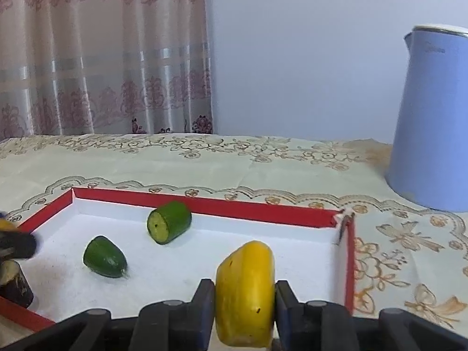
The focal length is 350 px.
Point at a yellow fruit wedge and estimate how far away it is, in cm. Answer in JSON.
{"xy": [245, 294], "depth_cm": 12.0}
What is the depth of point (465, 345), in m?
0.062
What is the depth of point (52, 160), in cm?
58.5
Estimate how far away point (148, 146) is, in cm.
62.0
